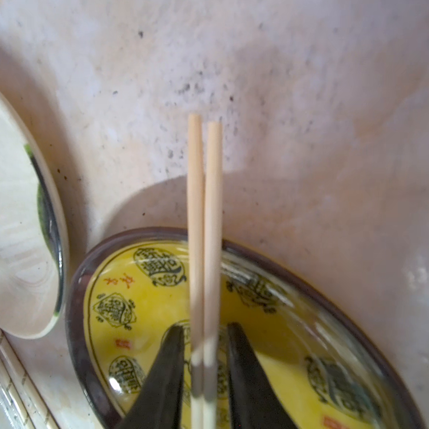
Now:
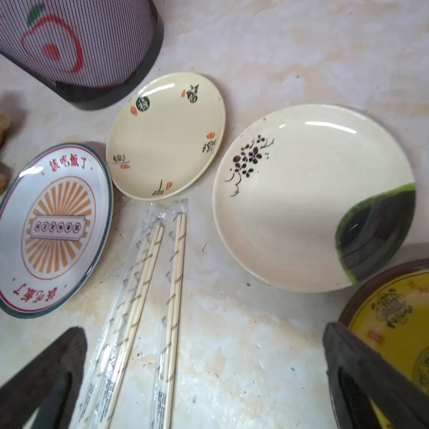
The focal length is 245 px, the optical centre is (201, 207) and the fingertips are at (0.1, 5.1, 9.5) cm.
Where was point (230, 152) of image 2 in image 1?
out of view
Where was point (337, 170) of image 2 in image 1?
[1, 148]
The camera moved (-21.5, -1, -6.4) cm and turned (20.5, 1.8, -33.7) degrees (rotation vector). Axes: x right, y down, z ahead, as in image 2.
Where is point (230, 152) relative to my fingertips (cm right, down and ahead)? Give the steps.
Match in image 1: out of view, so can't triangulate
Depth by eye ≈ 24.2 cm
Right of the camera ≈ 2.8 cm
Down from the camera ≈ -5.1 cm
From the fingertips = (right, down, depth) - fingertips = (2.8, -5.1, 24.2) - (0.1, 5.1, 9.5) = (2.7, -10.2, 14.7) cm
If I closed now, would that point be between the fingertips? no
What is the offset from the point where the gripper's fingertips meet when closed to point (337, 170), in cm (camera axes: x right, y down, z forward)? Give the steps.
Match in image 1: (1, 148)
Lens distortion: small
Corrected for the turn = (1, 148) rotated by (-20.5, -1.8, 33.7) degrees = (46, 136)
Disparity in x = 46 - 337 = -291 px
Pixels from centre = 46 - 201 = -155 px
Depth = (focal length × move right - pixels from centre × move ahead) / disparity = (245 × (-21.5) - (-155) × (-6.4)) / (-291) = (-5267.5 - 992) / (-291) = -6259.5 / (-291) = 21.5 cm
Right of the camera ≈ 11.9 cm
Down from the camera ≈ -3.0 cm
From the fingertips = (right, down, depth) - fingertips = (11.9, -3.0, 21.5) - (0.1, 5.1, 9.5) = (11.8, -8.1, 12.0) cm
If I closed now, would that point be between the fingertips? no
